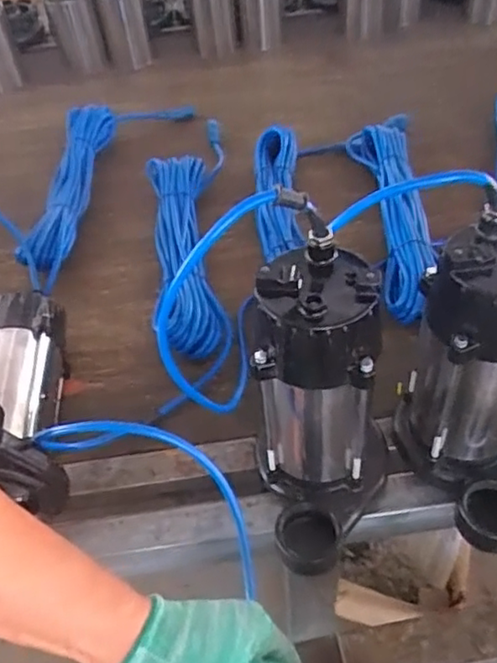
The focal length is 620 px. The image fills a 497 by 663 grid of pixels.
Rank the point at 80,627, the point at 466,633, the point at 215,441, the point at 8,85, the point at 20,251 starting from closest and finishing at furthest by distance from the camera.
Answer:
the point at 80,627 → the point at 466,633 → the point at 215,441 → the point at 20,251 → the point at 8,85

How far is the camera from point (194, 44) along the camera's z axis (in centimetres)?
124.9

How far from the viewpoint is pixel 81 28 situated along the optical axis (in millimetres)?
1174

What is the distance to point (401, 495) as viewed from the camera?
0.563 meters

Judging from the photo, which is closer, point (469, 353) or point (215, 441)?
point (469, 353)

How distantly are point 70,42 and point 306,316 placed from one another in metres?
1.062

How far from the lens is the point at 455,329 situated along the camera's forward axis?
441mm

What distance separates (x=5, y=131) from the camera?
3.549 ft

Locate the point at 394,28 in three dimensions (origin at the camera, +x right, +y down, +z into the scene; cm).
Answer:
(27.4, -56.7, 116.2)

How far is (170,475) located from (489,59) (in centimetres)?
90.0

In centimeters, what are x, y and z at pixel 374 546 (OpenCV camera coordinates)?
(25.4, 43.5, 125.0)

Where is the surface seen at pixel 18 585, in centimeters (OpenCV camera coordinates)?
(-13.2, 14.6, 35.4)

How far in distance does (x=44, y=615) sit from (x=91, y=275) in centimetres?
51.5

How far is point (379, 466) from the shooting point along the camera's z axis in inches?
22.07

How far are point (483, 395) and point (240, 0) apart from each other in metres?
0.930

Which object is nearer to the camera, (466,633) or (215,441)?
(466,633)

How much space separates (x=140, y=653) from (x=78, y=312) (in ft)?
1.518

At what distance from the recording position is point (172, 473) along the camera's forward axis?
1.976ft

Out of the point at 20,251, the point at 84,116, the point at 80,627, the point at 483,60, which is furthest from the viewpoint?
the point at 483,60

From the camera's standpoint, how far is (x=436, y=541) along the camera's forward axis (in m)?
1.214

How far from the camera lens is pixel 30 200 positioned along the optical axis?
3.377ft

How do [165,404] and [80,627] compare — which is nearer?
[80,627]

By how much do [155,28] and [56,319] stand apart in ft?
2.755
